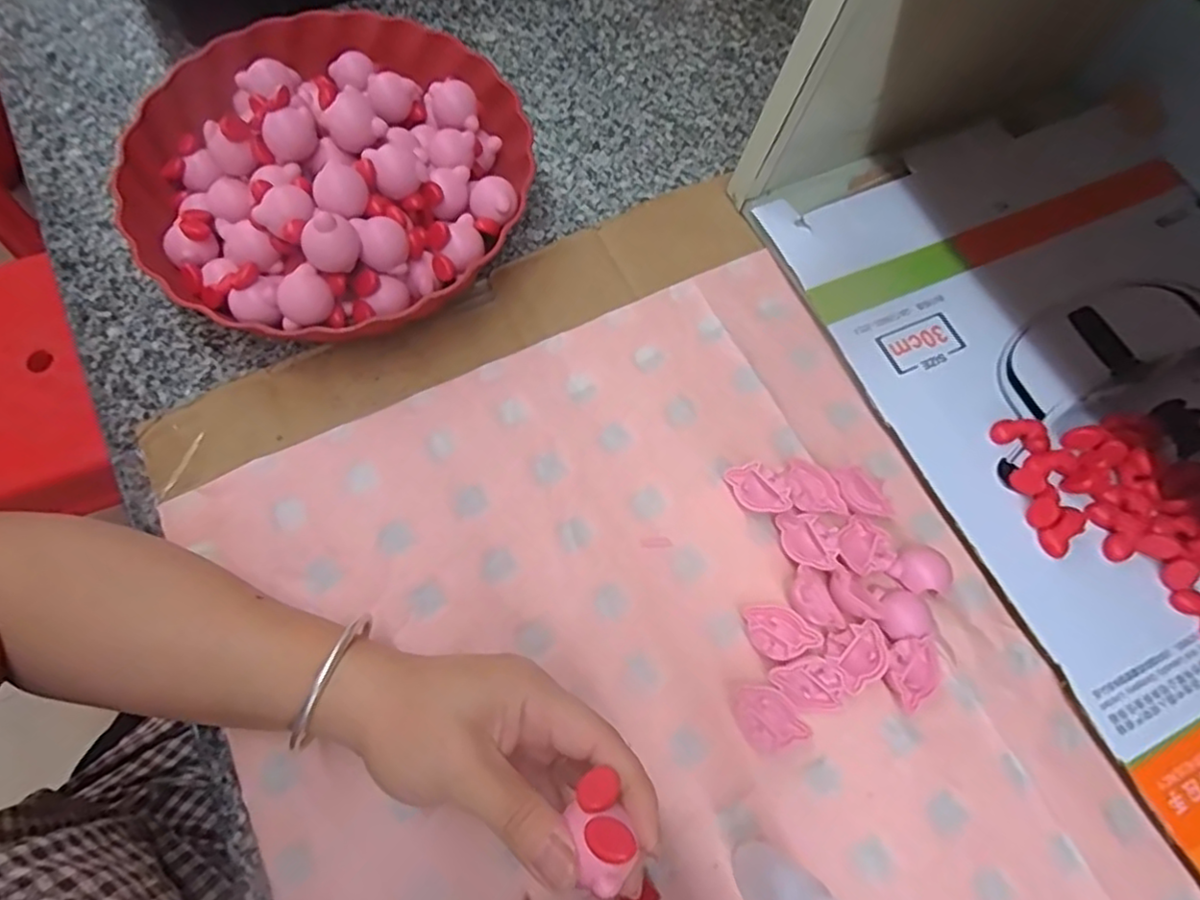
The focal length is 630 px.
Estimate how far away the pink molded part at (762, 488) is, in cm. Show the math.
Edges: (728, 487), (789, 487)
Real span ≈ 3.4 cm
Apparent span = 789 - 728 = 61 px
Depth = focal length × real span / apparent span = 630 × 3.4 / 61 = 35.1 cm
